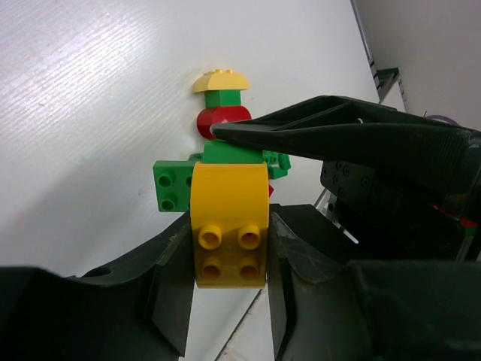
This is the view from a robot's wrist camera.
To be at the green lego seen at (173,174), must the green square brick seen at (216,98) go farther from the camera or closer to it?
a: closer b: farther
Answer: a
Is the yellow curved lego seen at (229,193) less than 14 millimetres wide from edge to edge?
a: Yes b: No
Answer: b
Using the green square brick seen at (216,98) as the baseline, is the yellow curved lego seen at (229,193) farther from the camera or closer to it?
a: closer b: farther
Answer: a
